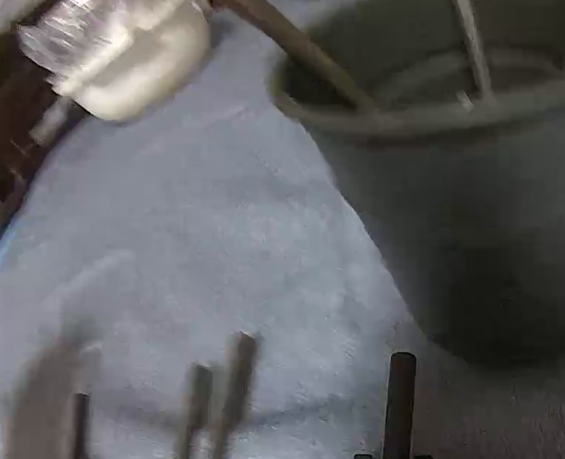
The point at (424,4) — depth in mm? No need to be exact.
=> About 114 mm.
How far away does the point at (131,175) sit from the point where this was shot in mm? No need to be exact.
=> About 373 mm.
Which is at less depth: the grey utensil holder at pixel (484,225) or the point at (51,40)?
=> The grey utensil holder at pixel (484,225).
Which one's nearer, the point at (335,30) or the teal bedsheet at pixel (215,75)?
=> I can't see the teal bedsheet here.
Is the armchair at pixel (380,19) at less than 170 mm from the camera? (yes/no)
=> There isn't an armchair in this view.
